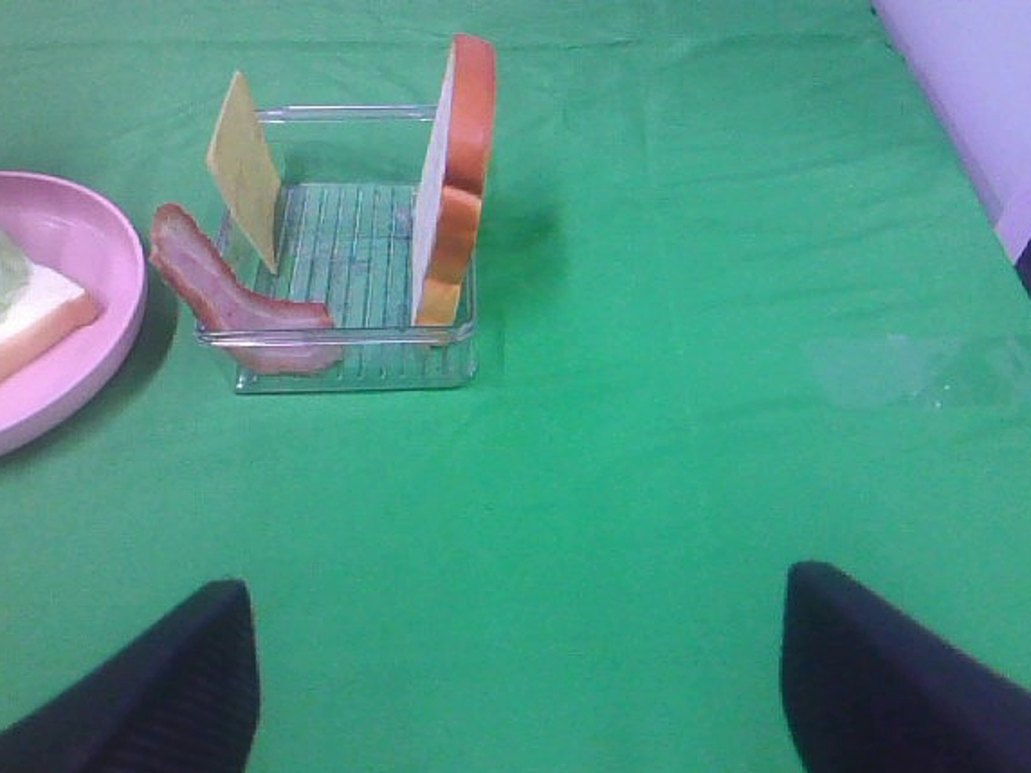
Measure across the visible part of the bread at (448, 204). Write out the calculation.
Real span ~ 13.9 cm
Opposite edges: (429, 323), (476, 39)
Span in the image = sqrt((476 - 429)**2 + (323 - 39)**2) = 288 px
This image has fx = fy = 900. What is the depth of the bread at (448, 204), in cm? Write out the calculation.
Depth = focal length * real span / span in the image = 900 * 13.9 / 288 = 43.4 cm
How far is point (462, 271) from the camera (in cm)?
44.4
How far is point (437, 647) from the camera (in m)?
0.38
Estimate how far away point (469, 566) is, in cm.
40.0
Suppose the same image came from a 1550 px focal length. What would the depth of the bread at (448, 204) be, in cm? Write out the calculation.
Depth = focal length * real span / span in the image = 1550 * 13.9 / 288 = 74.8 cm
